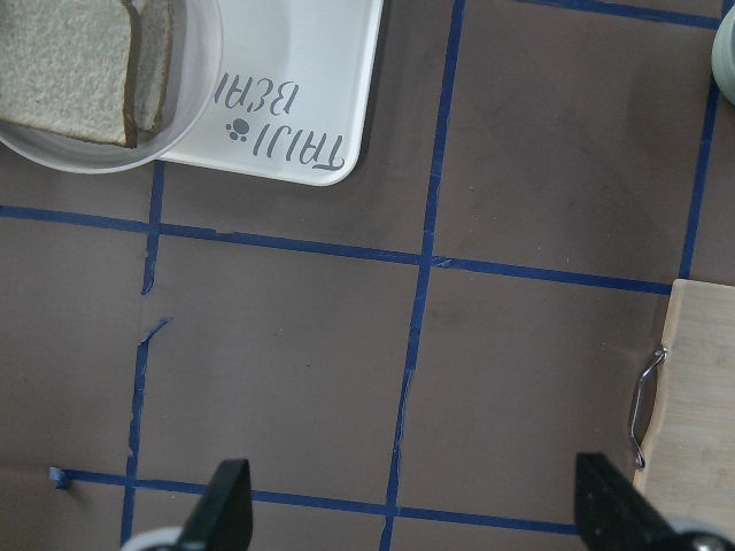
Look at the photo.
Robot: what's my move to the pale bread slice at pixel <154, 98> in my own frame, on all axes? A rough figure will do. left 19 centimeters / up 17 centimeters / forward 29 centimeters
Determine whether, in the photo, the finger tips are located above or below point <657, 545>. above
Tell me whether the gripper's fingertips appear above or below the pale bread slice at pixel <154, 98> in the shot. below
